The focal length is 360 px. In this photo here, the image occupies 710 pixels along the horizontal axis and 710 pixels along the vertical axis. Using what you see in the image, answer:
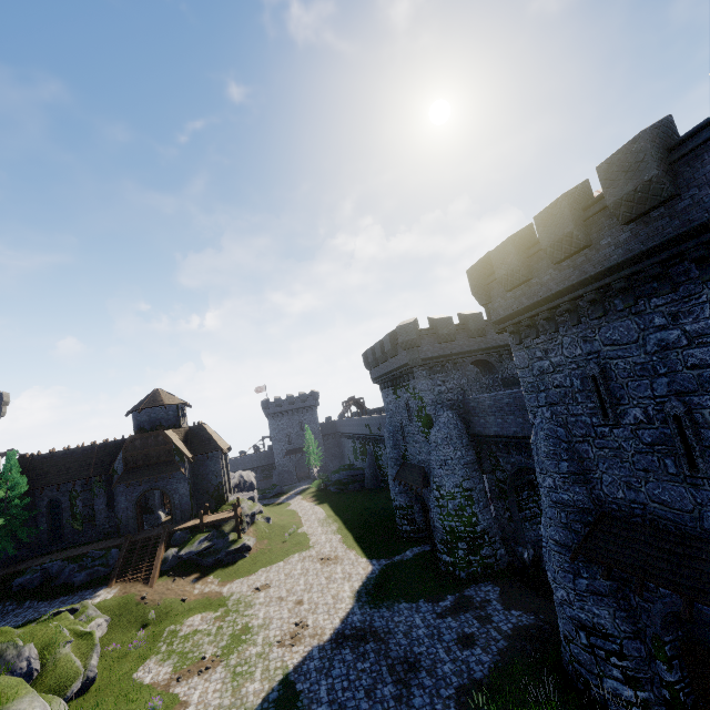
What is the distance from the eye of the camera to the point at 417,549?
27781 mm

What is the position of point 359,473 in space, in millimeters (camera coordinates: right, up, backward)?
(770, -18232, -54781)

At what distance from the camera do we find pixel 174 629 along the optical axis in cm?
2236

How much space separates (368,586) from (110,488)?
28531 mm

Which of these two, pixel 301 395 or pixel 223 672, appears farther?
pixel 301 395

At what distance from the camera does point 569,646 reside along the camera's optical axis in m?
13.6

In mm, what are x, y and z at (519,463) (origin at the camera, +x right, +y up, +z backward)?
(9941, -6527, -21422)

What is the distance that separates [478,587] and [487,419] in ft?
32.6

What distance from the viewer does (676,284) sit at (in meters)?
9.42

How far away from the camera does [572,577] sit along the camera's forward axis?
1330 cm

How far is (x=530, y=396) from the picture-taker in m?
15.2

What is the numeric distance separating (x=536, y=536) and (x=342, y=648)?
536 inches

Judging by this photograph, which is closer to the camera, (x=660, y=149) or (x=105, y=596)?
(x=660, y=149)

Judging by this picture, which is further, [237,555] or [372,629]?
[237,555]

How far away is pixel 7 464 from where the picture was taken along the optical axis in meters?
32.1

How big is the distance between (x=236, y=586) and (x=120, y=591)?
8192 mm

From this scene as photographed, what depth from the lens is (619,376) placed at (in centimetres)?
1130

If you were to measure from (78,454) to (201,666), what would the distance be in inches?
1116

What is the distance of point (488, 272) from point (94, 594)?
34.1 metres

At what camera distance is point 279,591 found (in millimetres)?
24766

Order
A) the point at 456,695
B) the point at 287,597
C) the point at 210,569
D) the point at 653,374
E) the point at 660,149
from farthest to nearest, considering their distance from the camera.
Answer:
1. the point at 210,569
2. the point at 287,597
3. the point at 456,695
4. the point at 653,374
5. the point at 660,149

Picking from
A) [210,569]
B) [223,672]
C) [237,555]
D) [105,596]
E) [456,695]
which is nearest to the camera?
[456,695]

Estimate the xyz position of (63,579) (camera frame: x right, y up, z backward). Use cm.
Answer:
(-2267, -1749, -2764)
